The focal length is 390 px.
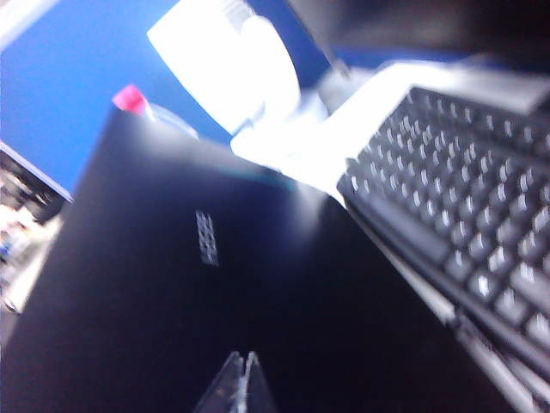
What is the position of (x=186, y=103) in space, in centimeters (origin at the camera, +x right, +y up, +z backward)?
(-18.1, 19.6, -75.6)

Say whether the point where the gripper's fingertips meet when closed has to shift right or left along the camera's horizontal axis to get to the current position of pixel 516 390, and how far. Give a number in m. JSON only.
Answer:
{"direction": "right", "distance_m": 0.145}

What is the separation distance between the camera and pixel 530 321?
0.238 metres

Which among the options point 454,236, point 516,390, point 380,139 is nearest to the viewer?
point 516,390

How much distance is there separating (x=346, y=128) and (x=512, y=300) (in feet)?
1.166

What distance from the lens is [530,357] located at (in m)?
0.230

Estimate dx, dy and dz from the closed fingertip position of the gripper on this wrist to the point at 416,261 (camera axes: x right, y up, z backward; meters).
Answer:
(0.119, -0.009, -0.221)

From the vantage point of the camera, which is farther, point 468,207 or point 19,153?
point 19,153

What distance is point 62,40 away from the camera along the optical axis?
0.638m

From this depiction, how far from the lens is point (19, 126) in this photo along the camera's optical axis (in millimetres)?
660

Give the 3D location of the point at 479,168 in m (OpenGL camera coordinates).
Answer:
(0.163, 0.030, -0.319)

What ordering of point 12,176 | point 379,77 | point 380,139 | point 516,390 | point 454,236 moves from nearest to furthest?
point 516,390, point 454,236, point 380,139, point 379,77, point 12,176

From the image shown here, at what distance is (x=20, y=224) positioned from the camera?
6.803 feet

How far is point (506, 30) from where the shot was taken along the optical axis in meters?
0.213

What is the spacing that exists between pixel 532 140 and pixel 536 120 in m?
0.019

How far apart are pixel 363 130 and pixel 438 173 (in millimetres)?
195

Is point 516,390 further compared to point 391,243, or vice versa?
point 391,243

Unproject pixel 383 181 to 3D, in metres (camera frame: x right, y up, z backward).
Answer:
(0.106, 0.025, -0.401)

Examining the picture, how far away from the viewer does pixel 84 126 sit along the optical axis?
2.294 ft

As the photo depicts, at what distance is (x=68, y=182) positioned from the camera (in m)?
0.725

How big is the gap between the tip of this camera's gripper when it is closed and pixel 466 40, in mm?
242

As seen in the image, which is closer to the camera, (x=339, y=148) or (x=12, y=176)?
(x=339, y=148)

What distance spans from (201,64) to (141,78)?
17.0cm

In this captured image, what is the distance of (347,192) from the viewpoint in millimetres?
431

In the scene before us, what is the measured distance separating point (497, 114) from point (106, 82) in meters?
0.618

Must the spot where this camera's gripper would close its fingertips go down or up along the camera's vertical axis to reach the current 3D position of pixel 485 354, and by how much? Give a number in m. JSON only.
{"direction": "down", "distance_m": 0.057}

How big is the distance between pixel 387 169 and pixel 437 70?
0.628 feet
